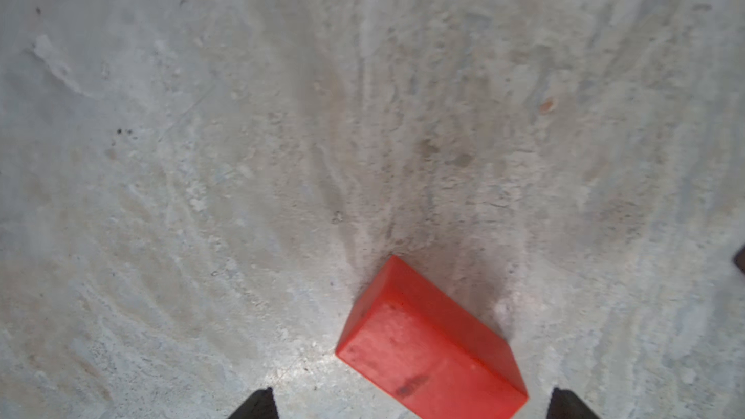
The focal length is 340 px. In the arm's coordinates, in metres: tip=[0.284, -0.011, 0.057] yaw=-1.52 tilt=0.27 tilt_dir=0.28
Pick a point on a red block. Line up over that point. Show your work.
Red block: at (431, 356)
Spot straight below the gripper: (410, 369)
Offset right in the picture: about 0.007 m
Offset up in the picture: about 0.005 m
Picture right, in the arm's axes = (cos(yaw), sin(yaw)) = (cos(-1.52), sin(-1.52)) = (0.051, -0.999)
Picture up, in the arm's axes = (-sin(yaw), cos(yaw)) = (0.999, 0.051)
Move = offset right * picture right + offset up * picture up = 0.007 * (0.051, -0.999) + 0.005 * (0.999, 0.051) = (0.005, -0.007) m
New position = tip + move = (0.284, -0.011) + (0.005, -0.007) = (0.289, -0.018) m
Length of the move = sqrt(0.005^2 + (-0.007)^2) = 0.009 m
Lined up before moving (within 0.02 m)? 0.009 < 0.02, so yes
